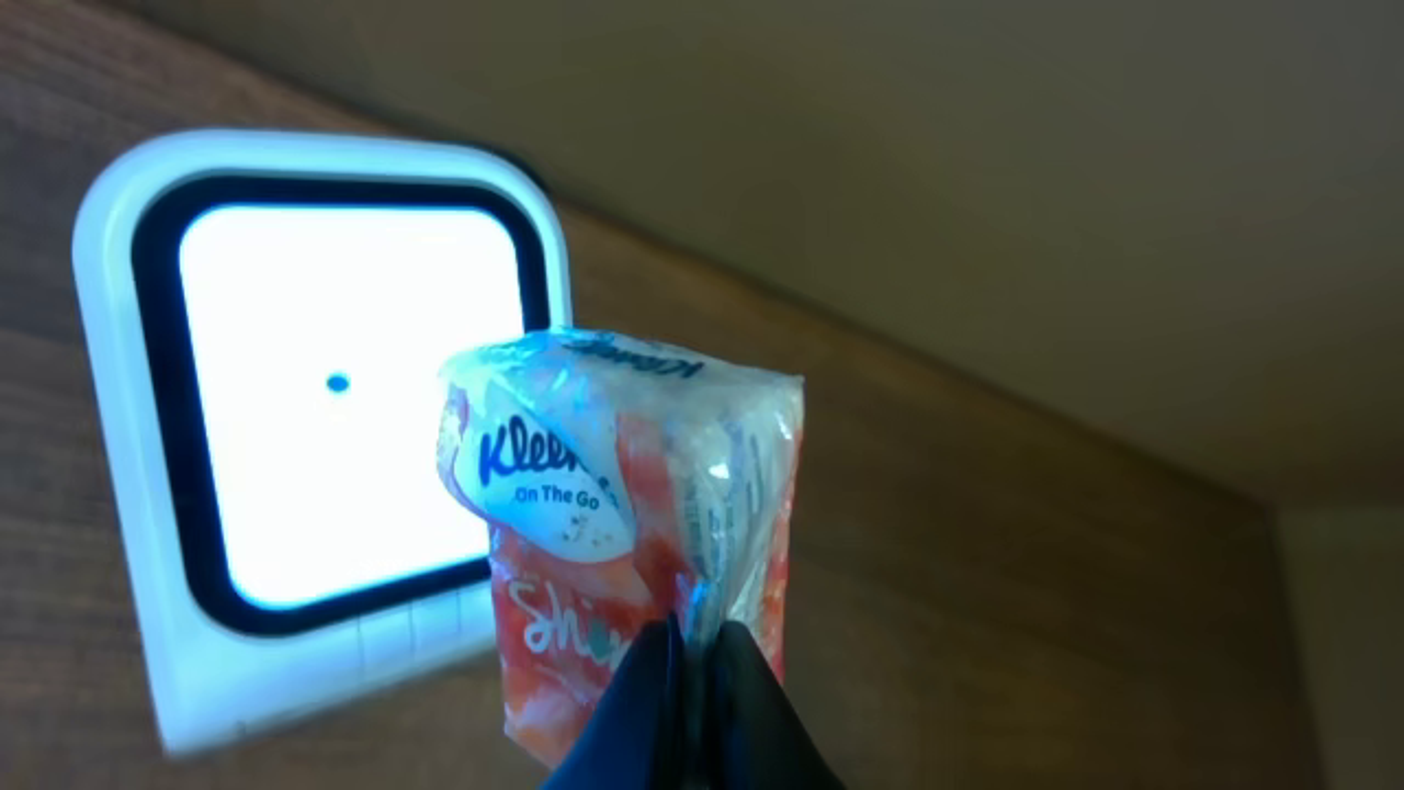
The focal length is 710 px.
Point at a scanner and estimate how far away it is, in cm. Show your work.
Position in the image: (330, 286)
Opposite edges: (295, 133), (397, 681)
Size in pixels = √((397 − 295)² + (681 − 133)²) = 557 px
Real size ≈ 11.0 cm
Depth = focal length × real size / size in pixels = 710 × 11.0 / 557 = 14.0 cm
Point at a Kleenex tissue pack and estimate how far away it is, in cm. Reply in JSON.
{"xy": [626, 547], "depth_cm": 9.9}
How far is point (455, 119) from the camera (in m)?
0.24
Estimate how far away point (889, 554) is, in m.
0.32
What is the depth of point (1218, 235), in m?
0.25
